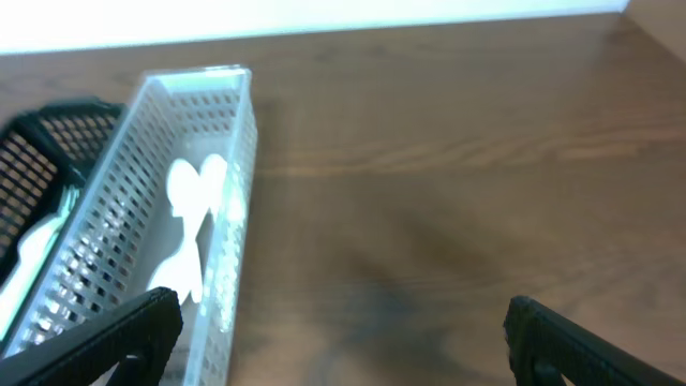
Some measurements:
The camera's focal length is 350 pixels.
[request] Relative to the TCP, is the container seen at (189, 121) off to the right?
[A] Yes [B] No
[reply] [B] No
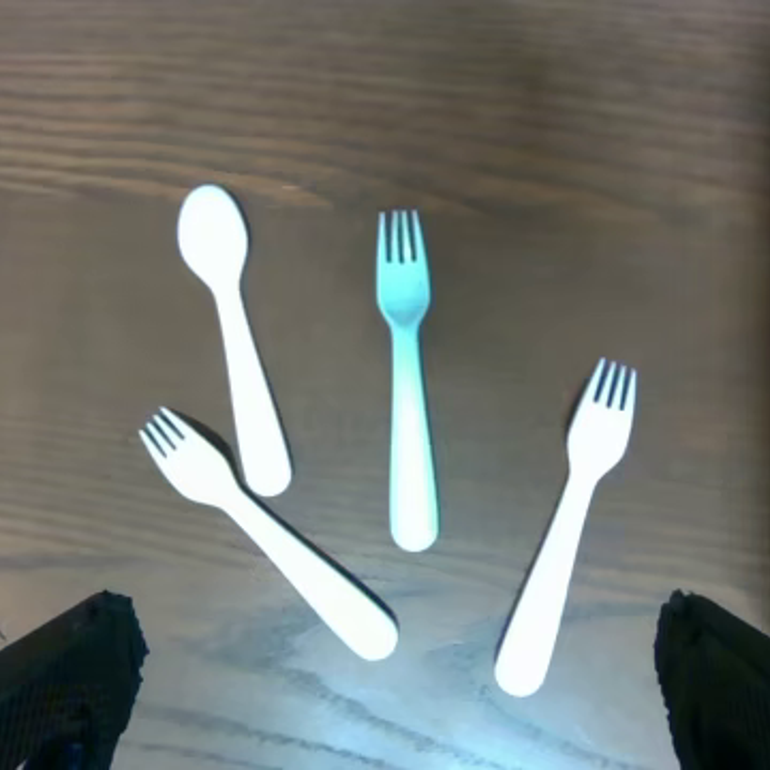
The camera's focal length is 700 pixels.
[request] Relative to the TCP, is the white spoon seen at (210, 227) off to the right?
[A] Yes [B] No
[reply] [B] No
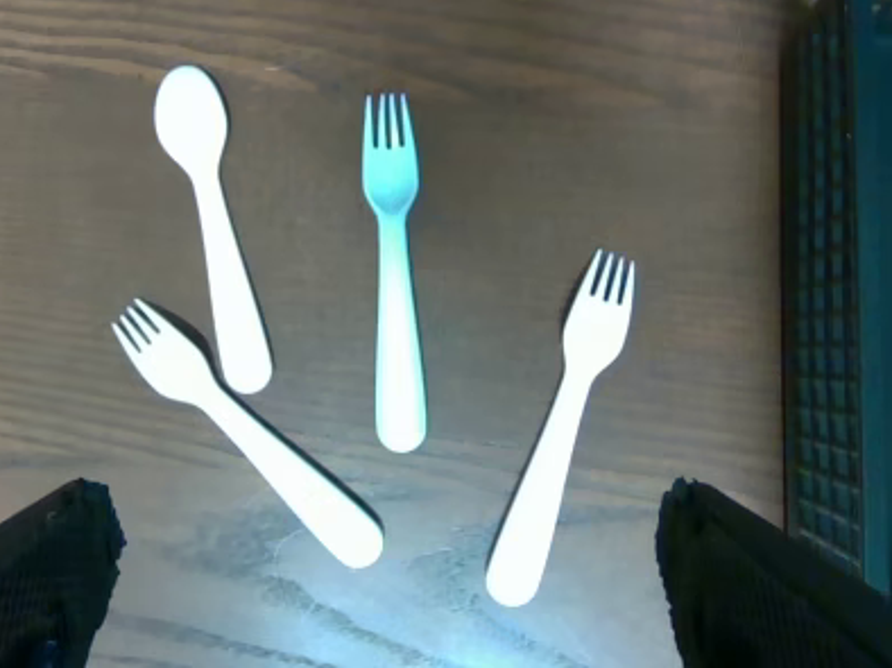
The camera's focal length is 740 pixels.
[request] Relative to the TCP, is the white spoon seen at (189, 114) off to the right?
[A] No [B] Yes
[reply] [A] No
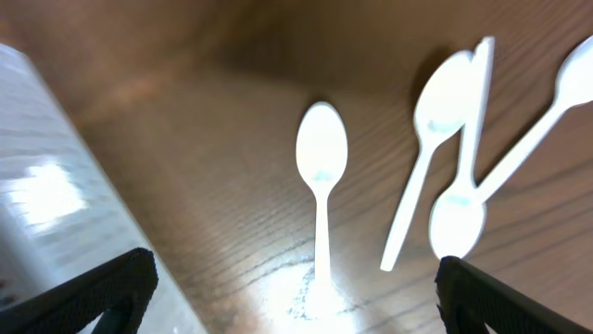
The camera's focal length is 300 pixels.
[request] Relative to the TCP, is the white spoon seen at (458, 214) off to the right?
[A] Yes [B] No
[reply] [A] Yes
